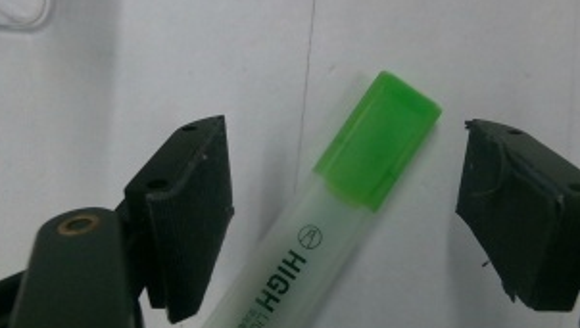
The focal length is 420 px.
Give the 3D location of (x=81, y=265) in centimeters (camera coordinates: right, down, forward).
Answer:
(-3.3, 1.6, 6.7)

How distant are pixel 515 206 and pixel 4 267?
155 millimetres

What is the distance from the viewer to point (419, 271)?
5.29 inches

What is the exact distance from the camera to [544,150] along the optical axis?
8.9 centimetres

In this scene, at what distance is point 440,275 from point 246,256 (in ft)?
0.21

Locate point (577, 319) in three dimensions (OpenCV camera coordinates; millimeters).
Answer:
(96, 52, 129)

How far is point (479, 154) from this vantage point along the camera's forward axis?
0.10m

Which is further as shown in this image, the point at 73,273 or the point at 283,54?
the point at 283,54

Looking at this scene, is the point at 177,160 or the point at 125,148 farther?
the point at 125,148

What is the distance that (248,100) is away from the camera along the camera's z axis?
145 mm

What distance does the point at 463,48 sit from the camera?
0.14m

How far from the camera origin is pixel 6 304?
7.2cm

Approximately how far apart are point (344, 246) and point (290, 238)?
1.7 centimetres

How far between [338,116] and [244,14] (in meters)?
0.05

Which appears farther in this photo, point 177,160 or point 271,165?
point 271,165

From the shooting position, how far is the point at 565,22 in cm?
14.2

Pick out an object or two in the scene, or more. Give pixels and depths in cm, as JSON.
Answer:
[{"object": "green highlighter", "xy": [315, 236], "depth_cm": 12.4}]

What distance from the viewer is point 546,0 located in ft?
0.47
